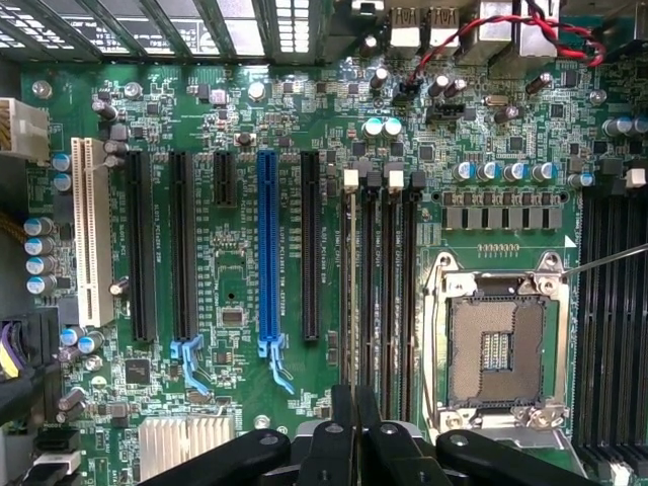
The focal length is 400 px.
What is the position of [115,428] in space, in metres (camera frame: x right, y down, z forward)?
(-0.106, 0.093, 0.202)

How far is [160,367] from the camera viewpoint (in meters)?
0.20

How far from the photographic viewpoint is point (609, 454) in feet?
0.67

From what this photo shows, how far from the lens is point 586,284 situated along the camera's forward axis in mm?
204

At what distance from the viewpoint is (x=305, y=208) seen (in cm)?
19.2

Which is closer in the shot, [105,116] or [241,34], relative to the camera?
[241,34]

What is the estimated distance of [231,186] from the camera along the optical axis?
7.56 inches

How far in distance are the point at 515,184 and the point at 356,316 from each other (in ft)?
0.35

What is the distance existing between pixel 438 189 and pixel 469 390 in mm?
106

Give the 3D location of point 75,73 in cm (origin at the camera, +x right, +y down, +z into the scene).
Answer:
(-11.9, -8.4, 18.9)

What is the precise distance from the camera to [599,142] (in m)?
0.20

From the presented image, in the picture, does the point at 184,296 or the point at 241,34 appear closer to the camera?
the point at 241,34

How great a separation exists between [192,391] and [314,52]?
0.18 metres

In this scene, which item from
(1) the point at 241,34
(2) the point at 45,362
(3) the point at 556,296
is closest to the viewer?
(1) the point at 241,34

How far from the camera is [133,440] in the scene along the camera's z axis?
0.665 feet

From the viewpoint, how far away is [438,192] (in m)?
0.20

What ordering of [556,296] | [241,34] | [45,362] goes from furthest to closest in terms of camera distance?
[556,296], [45,362], [241,34]

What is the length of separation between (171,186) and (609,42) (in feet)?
0.72

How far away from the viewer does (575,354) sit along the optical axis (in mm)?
212

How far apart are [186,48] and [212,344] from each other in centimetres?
14.2

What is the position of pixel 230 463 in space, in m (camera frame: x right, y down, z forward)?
(-0.021, 0.050, 0.091)

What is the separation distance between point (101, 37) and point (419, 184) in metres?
0.15

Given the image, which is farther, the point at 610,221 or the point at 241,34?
the point at 610,221
